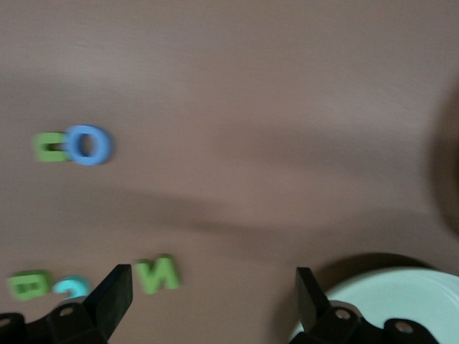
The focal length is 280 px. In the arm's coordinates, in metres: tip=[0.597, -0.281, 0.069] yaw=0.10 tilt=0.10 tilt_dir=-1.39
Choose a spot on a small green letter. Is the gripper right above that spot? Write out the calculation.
Small green letter: pixel (27, 284)
Where the gripper would land: (218, 231)
Gap right in the picture ≈ -0.168 m
Gap up in the picture ≈ -0.045 m
Picture right, in the arm's axes = (cos(yaw), sin(yaw)) = (cos(0.10), sin(0.10)) = (0.995, 0.100)
Picture up, in the arm's axes = (-sin(yaw), cos(yaw)) = (-0.100, 0.995)
Move = gap right · picture right + gap up · picture up = -0.168 · (0.995, 0.100) + (-0.045) · (-0.100, 0.995) = (-0.163, -0.062) m
Goal = tip + move = (0.597, -0.281) + (-0.163, -0.062) = (0.434, -0.343) m
Distance to move = √((-0.163)² + (-0.062)²) = 0.174 m
Lined up (within 0.02 m)? 0.174 ≥ 0.02, so no
